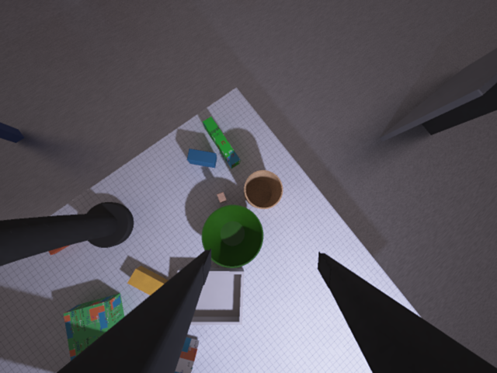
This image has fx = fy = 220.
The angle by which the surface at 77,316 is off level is 0 deg.
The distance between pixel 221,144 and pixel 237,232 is 0.190 metres.
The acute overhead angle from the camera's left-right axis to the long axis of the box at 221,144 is 56 deg.
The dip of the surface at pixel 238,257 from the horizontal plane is 57 deg.
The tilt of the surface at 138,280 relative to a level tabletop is 0 deg.
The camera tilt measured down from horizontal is 82 deg.
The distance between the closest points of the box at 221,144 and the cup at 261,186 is 0.043 metres.
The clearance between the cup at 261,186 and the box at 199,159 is 0.075 metres.
